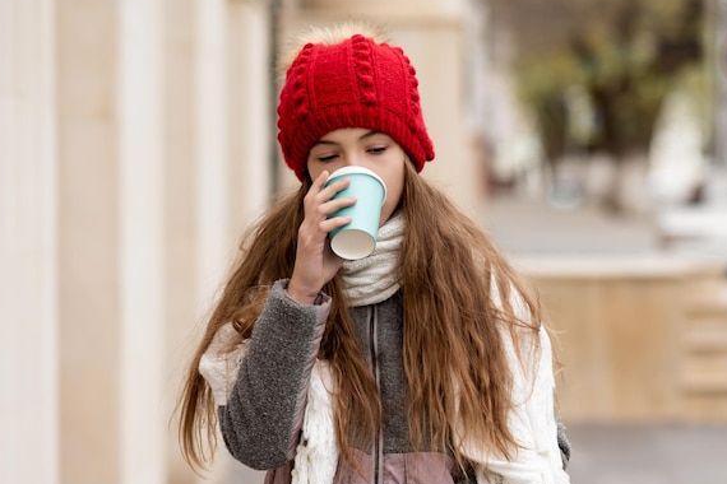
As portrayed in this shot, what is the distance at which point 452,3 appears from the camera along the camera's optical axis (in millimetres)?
24615

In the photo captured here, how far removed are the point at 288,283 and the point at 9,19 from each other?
266cm

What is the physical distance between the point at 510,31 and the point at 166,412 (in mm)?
53202

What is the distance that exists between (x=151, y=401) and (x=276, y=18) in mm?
10980

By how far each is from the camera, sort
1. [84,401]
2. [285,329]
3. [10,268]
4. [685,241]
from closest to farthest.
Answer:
[285,329] < [10,268] < [84,401] < [685,241]

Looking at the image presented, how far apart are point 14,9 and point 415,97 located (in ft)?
8.31

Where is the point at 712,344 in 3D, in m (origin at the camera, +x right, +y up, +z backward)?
(2.54, -0.75, -17.93)

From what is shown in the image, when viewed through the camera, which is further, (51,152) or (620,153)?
(620,153)

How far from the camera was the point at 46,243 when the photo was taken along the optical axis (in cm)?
734

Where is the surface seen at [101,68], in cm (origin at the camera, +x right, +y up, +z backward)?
(-96, 64, -902)

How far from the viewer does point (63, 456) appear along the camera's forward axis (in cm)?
908

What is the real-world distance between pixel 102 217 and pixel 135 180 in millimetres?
610

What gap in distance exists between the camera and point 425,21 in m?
19.5

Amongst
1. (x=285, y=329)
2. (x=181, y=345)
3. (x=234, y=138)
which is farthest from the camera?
(x=234, y=138)

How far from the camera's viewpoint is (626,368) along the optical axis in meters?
17.7

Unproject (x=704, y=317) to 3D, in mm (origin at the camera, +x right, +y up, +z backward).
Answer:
(2514, -559, -18162)

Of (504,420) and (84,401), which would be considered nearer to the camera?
(504,420)

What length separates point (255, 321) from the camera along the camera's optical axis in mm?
4354

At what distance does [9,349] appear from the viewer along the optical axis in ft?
21.7

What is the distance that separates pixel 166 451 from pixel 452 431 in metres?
8.62

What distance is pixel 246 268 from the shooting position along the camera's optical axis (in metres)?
4.70

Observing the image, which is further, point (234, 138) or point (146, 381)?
point (234, 138)

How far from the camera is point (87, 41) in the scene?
900 cm
